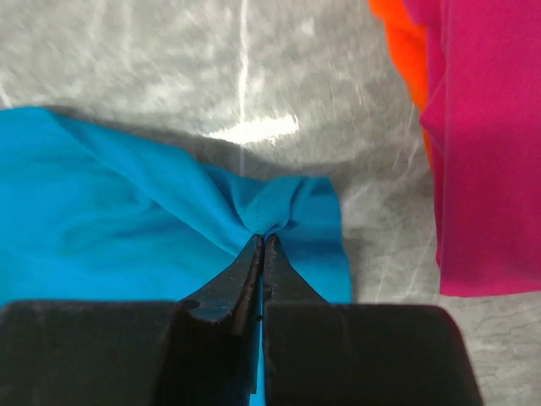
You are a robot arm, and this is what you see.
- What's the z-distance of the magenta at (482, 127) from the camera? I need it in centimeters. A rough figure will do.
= 11
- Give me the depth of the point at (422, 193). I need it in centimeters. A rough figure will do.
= 18
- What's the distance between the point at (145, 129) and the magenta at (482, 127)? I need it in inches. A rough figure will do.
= 7
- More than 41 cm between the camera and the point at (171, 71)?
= no
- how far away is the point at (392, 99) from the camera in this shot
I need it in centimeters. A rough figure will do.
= 17
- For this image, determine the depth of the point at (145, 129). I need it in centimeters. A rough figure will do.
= 22
